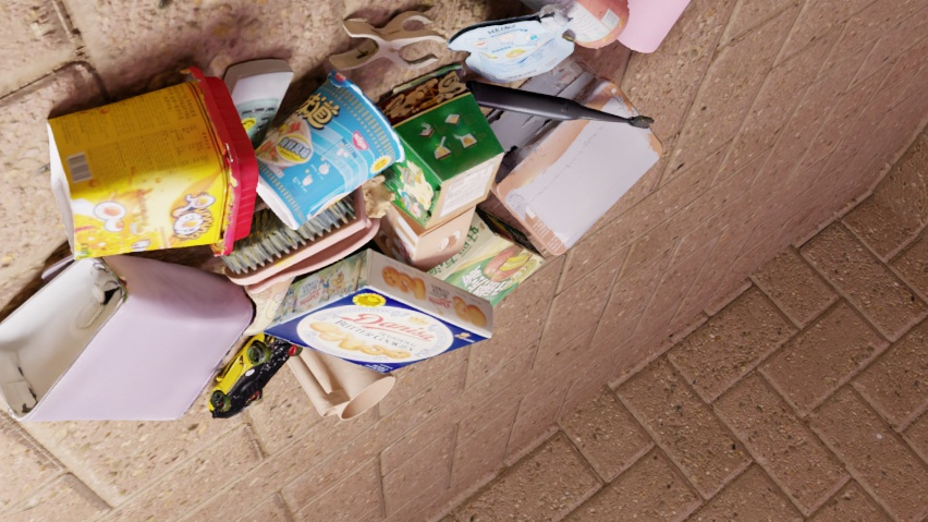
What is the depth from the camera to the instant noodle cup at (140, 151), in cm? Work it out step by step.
Edges: (50, 163), (257, 163)
True size parallel to the image plane ≈ 14.7 cm
Size in the image = 257 - 50 = 207 px
Focal length ≈ 1000 px
Distance from the camera = focal length · true size / size in the image = 1000 · 14.7 / 207 = 71.0 cm
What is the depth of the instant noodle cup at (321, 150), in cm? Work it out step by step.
Edges: (266, 206), (377, 108)
True size parallel to the image plane ≈ 12.3 cm
Size in the image = √((377 - 266)² + (206 - 108)²) = 148 px
Distance from the camera = focal length · true size / size in the image = 1000 · 12.3 / 148 = 83.1 cm
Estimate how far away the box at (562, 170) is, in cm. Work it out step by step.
Edges: (620, 88), (494, 214)
True size parallel to the image plane ≈ 19.9 cm
Size in the image = √((620 - 494)² + (214 - 88)²) = 178 px
Distance from the camera = focal length · true size / size in the image = 1000 · 19.9 / 178 = 111.8 cm
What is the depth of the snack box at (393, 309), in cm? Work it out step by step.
Edges: (303, 277), (470, 344)
True size parallel to the image plane ≈ 19.5 cm
Size in the image = √((470 - 303)² + (344 - 277)²) = 180 px
Distance from the camera = focal length · true size / size in the image = 1000 · 19.5 / 180 = 108.3 cm
